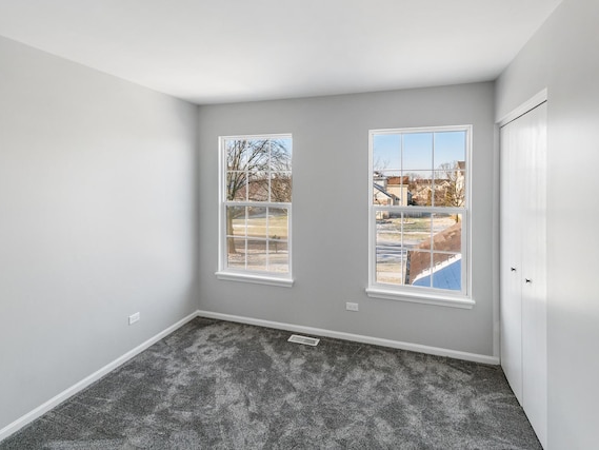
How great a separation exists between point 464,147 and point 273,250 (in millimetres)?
2256

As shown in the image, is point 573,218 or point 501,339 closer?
point 573,218

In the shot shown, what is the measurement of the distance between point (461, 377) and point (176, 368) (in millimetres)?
2473

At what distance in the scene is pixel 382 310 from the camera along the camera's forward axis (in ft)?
11.5

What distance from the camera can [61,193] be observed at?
253 centimetres

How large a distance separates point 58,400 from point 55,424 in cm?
26

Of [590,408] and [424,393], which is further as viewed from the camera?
[424,393]

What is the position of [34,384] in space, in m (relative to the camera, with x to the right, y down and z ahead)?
(-1.87, 1.12, 2.36)

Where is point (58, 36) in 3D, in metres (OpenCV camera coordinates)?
(-1.55, -1.21, 2.16)

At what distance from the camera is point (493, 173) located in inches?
122

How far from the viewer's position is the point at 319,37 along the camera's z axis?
2.20 m

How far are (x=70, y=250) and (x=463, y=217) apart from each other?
3.41 meters

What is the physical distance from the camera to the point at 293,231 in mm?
3788

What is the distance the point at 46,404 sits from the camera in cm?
244

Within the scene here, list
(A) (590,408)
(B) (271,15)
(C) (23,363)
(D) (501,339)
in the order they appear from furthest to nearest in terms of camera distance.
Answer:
(D) (501,339) → (C) (23,363) → (B) (271,15) → (A) (590,408)

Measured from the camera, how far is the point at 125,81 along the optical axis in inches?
120

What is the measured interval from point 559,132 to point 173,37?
7.65ft

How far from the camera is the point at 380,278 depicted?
3.57 metres

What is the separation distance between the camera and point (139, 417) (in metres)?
2.35

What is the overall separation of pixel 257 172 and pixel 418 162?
1.79 metres

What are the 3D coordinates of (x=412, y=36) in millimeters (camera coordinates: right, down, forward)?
(721, -1208, 2207)

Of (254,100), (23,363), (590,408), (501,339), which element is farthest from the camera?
(254,100)
